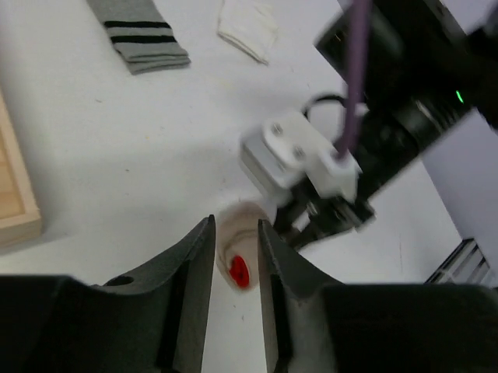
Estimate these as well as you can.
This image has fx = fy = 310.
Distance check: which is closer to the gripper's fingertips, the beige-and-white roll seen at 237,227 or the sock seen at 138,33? the beige-and-white roll
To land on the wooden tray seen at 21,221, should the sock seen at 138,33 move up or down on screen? down
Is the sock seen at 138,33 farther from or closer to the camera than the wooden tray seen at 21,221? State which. farther
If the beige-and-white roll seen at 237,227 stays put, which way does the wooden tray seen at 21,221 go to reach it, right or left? right
